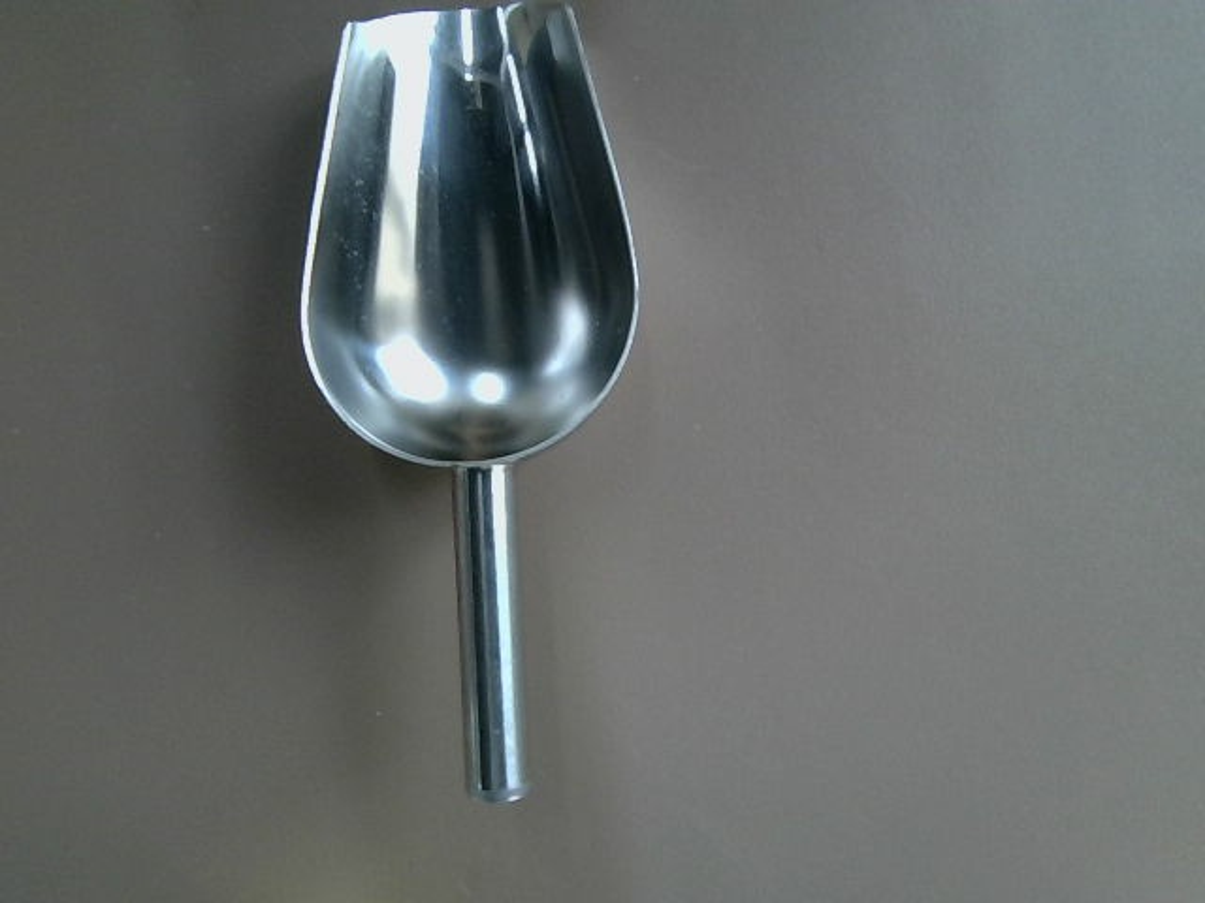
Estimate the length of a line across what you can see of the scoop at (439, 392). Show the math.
Physical size ≈ 7.8 cm
Opposite edges: (316, 379), (593, 410)
Apparent size = sqrt((593 - 316)^2 + (410 - 379)^2) = 279 px
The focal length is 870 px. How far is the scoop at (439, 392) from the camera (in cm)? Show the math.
Distance from the camera = focal length * physical size / apparent size = 870 * 7.8 / 279 = 24.3 cm
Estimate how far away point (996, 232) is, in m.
0.273
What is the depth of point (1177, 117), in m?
0.266
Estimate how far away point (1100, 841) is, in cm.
29.0
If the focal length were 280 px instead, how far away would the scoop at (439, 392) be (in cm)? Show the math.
Distance from the camera = focal length * physical size / apparent size = 280 * 7.8 / 279 = 7.8 cm
